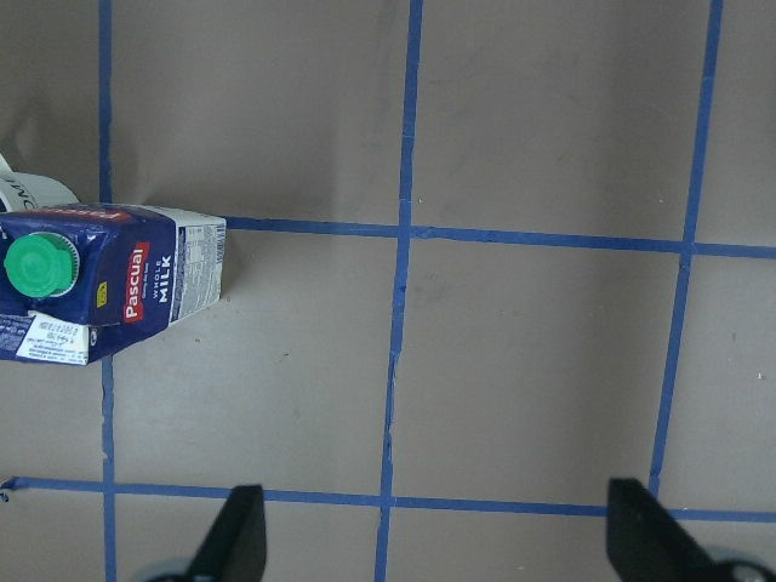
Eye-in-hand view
Question: Estimate how far the green cap sits to the left or right of the gripper tips. Answer in meters. Number only. Count right as positive.
Answer: -0.180

Question: In camera terms, does the TCP go up or down to point at the green cap?
Answer: up

Question: remaining TCP advance to the green cap in meters? Number only.
Answer: 0.117

